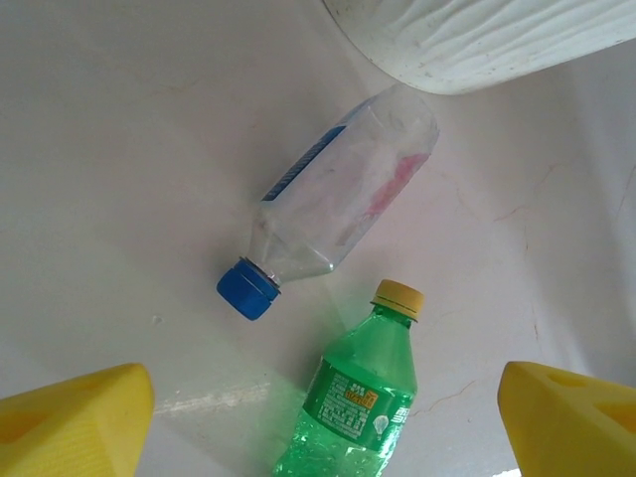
Along the approach direction, how far is the green bottle past the fingertips, in centimetres? Answer in JSON. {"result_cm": 8.4}
Distance, please: fingertips to the bin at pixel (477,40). Answer in centimetres. Answer in JSON. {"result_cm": 20.3}
Forward distance along the approach axis, fingertips to the blue cap, in centimetres? Answer in JSON. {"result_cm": 10.5}
How far to the left or right of where the gripper is pointing is the blue cap, in centimetres? Answer in JSON. Positive means right. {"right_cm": -3.9}
